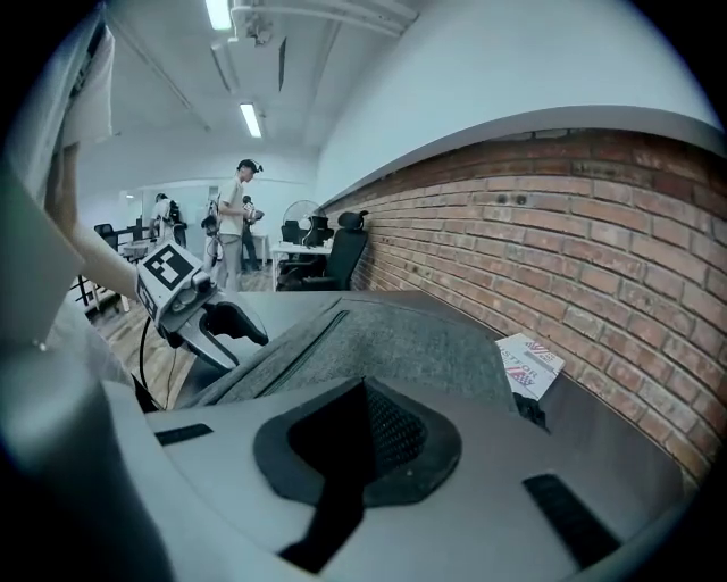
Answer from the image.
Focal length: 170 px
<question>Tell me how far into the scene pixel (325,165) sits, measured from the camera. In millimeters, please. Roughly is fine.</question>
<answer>2608 mm</answer>
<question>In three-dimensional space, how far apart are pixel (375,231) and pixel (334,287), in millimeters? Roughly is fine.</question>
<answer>550 mm</answer>
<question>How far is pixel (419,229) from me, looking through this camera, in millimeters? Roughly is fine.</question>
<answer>863 mm</answer>
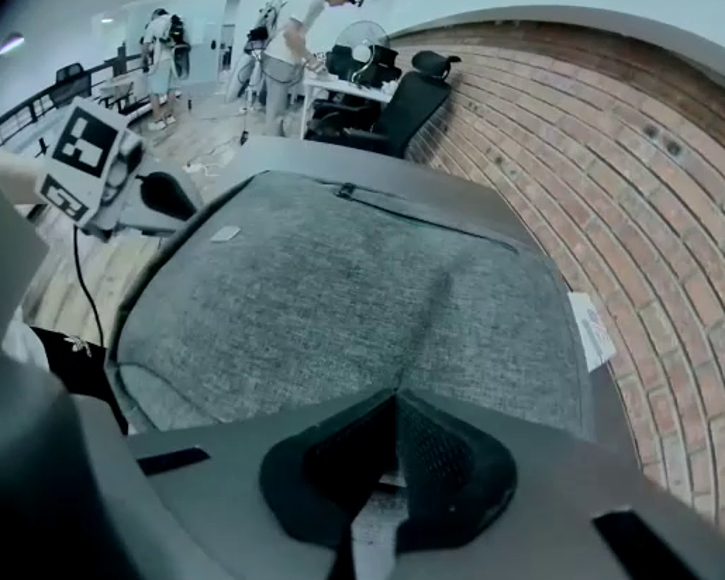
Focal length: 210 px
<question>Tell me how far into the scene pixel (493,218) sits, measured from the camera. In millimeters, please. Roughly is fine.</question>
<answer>496 mm</answer>
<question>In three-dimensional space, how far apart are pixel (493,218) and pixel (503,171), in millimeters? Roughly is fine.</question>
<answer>306 mm</answer>
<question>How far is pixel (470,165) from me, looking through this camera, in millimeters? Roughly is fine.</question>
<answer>775 mm</answer>
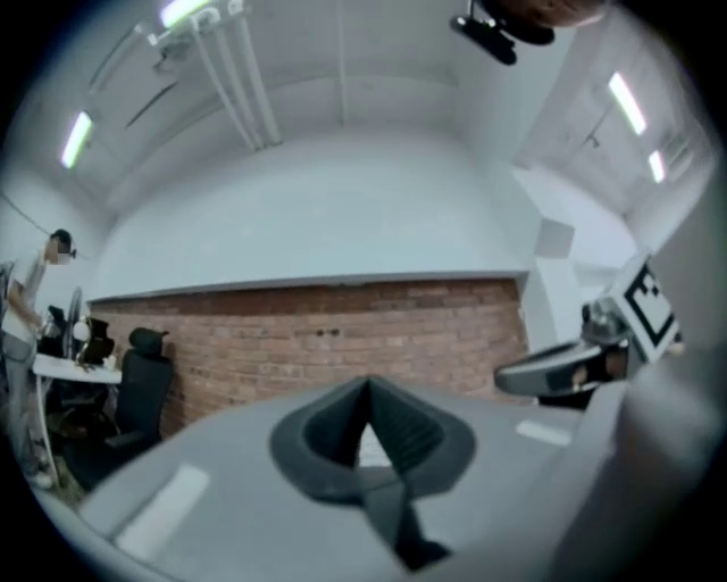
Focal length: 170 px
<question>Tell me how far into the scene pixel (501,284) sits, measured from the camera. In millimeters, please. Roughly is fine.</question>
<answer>844 mm</answer>
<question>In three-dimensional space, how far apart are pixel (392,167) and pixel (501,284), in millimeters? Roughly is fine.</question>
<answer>995 mm</answer>
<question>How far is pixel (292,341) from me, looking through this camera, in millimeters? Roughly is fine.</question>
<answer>752 mm</answer>
